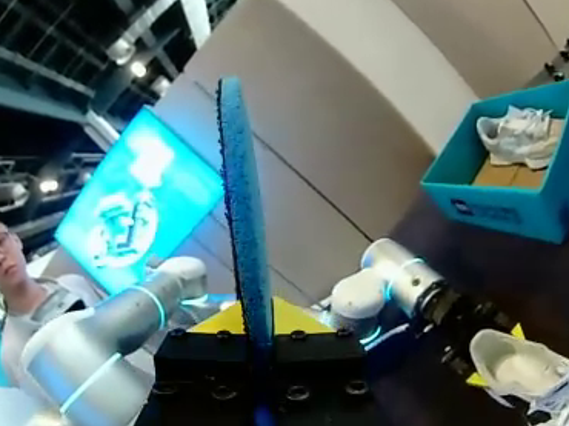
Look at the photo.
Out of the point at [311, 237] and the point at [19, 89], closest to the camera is the point at [311, 237].
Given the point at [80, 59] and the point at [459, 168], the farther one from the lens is the point at [80, 59].
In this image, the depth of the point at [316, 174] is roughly 199 centimetres.
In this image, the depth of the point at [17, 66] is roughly 384 centimetres.
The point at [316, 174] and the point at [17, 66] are 571 centimetres apart.
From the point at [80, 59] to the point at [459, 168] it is 718 centimetres.
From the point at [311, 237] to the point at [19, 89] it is 579 centimetres.
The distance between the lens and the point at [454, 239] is 71 centimetres.
